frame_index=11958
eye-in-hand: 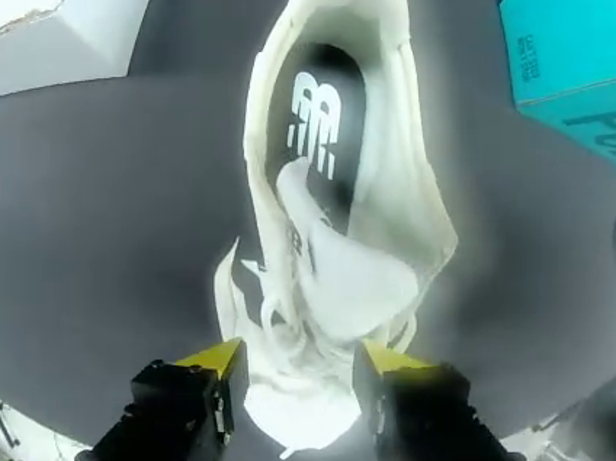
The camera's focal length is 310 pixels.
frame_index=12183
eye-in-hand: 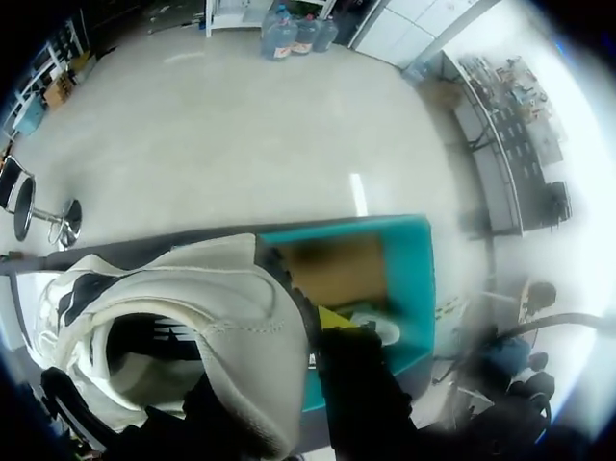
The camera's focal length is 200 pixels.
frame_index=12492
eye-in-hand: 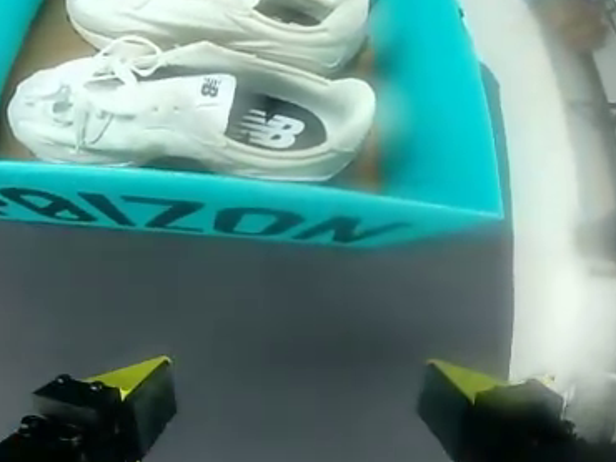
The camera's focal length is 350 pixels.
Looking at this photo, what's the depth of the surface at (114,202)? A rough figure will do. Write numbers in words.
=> Seventeen centimetres
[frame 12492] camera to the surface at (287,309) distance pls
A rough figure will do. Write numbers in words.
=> Thirty centimetres
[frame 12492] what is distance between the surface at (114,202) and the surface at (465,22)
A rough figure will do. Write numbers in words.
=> Twenty-seven centimetres
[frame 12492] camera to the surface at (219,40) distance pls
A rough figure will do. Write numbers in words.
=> Twenty-five centimetres
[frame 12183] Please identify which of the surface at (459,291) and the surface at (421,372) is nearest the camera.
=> The surface at (421,372)
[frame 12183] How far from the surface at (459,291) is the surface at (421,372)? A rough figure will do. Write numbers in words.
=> One hundred sixty-nine centimetres
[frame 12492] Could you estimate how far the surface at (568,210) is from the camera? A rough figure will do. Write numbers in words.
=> One hundred fifty-eight centimetres
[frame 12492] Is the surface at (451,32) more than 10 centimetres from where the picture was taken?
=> Yes
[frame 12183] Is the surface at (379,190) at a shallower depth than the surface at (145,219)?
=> No
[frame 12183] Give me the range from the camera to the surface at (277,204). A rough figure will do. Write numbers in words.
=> One hundred twenty-two centimetres
